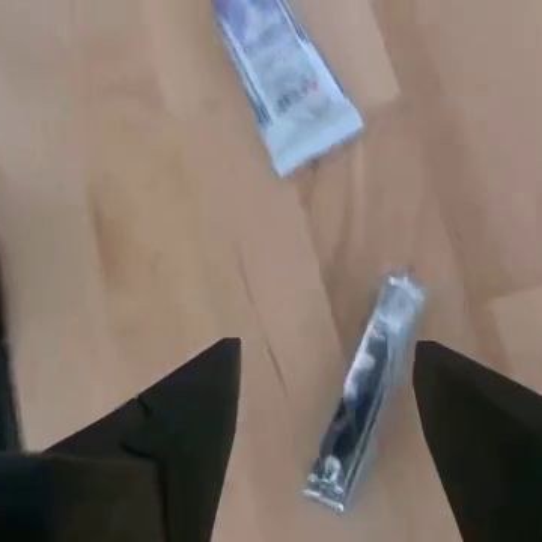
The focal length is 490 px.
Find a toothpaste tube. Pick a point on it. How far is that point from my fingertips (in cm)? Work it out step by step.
Where the fingertips would meet: pixel (337, 358), depth: about 10.9 cm
Toothpaste tube: pixel (310, 119), depth: about 17.9 cm
Ahead = object depth - fingertip depth = 17.9 - 10.9 = 7.0 cm
Right of the fingertips: about -0.3 cm
Down from the fingertips: about -7.5 cm
Total distance = sqrt(ahead^2 + right^2 + down^2) = sqrt(7.0^2 + (-0.3)^2 + (-7.5)^2) = 10.3 cm
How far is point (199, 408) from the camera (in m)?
0.074
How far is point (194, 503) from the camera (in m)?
0.074
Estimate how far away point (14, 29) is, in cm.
23.9
